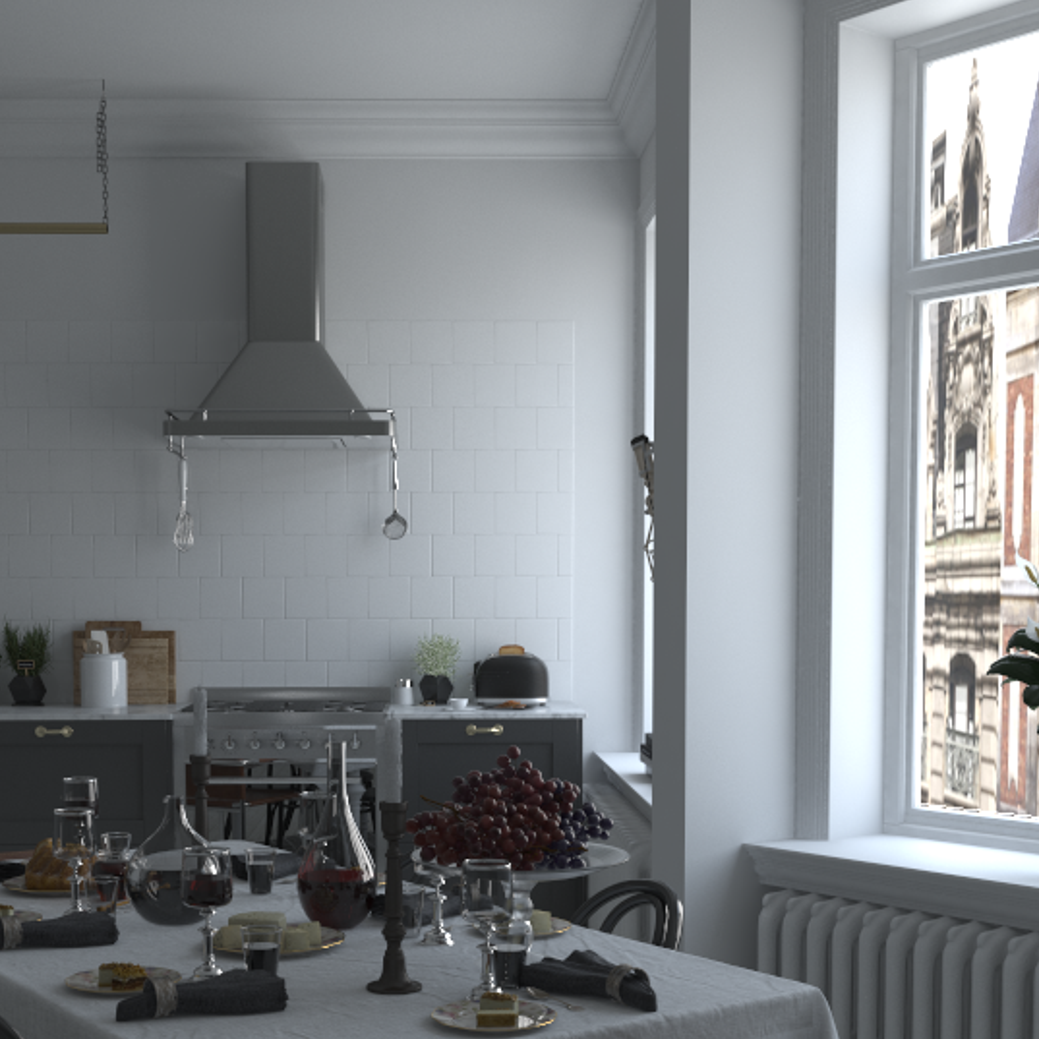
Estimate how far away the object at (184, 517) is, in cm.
665.8
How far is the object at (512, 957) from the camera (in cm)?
272.0
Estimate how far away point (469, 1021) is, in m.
2.502
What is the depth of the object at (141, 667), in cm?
679.7
